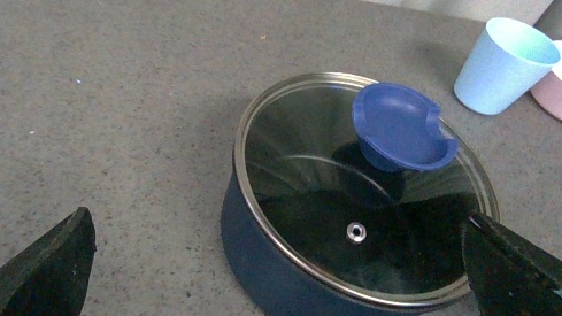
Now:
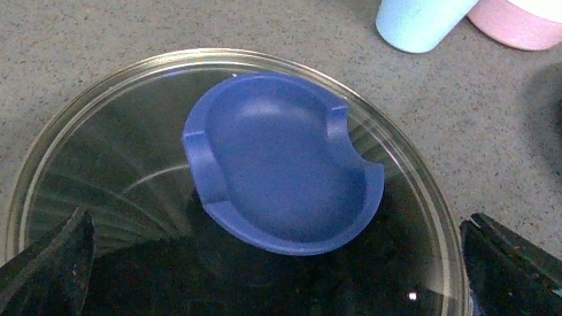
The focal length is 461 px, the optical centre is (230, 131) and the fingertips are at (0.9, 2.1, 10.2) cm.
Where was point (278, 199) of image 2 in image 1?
[398, 143]
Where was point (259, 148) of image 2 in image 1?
[388, 120]
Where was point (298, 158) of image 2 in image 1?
[409, 128]
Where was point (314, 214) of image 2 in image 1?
[417, 153]
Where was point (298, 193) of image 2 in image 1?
[409, 143]
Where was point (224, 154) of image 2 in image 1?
[370, 119]
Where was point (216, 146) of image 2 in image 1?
[367, 114]
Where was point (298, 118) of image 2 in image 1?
[410, 110]
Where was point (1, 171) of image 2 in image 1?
[184, 136]
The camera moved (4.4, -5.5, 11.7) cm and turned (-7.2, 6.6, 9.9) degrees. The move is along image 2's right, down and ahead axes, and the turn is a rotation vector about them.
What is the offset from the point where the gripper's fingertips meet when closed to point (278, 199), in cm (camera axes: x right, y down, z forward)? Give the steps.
Same point in image 1: (398, 143)
Lens distortion: small
Without the rotation = (398, 143) rotated by (7.2, -6.6, -9.9) degrees = (336, 62)
Disparity in y = 62 − 199 = -137 px
Pixels from centre = 62 − 131 = -69 px
Depth = (focal length × move down − pixels from centre × move ahead) ÷ disparity = (461 × (-5.5) − (-69) × 11.7) ÷ (-137) = (-2535.5 − (-807.3)) ÷ (-137) = -1728.2 ÷ (-137) = 12.6 cm
Right of the camera = (x − centre x) × depth ÷ focal length = (278 − 230) × 12.6 ÷ 461 = 1.3 cm
Down from the camera = (y − centre y) × depth ÷ focal length = (199 − 131) × 12.6 ÷ 461 = 1.9 cm
From the fingertips = (right, down, depth) − fingertips = (1.3, 1.9, 12.6) − (0.9, 2.1, 10.2) = (0.4, -0.2, 2.4) cm
If I closed now, would that point be between the fingertips? no
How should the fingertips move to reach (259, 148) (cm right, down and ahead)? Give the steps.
Same point in image 1: (388, 120)
Lens distortion: small
Without the rotation = (388, 120) rotated by (7.2, -6.6, -9.9) degrees = (324, 41)
Disparity in y = 41 − 148 = -107 px
Pixels from centre = 41 − 131 = -90 px
Depth = (focal length × move down − pixels from centre × move ahead) ÷ disparity = (461 × (-5.5) − (-90) × 11.7) ÷ (-107) = (-2535.5 − (-1053)) ÷ (-107) = -1482.5 ÷ (-107) = 13.9 cm
Right of the camera = (x − centre x) × depth ÷ focal length = (259 − 230) × 13.9 ÷ 461 = 0.9 cm
Down from the camera = (y − centre y) × depth ÷ focal length = (148 − 131) × 13.9 ÷ 461 = 0.5 cm
From the fingertips = (right, down, depth) − fingertips = (0.9, 0.5, 13.9) − (0.9, 2.1, 10.2) = (0.0, -1.6, 3.7) cm
If I closed now, would that point be between the fingertips? no
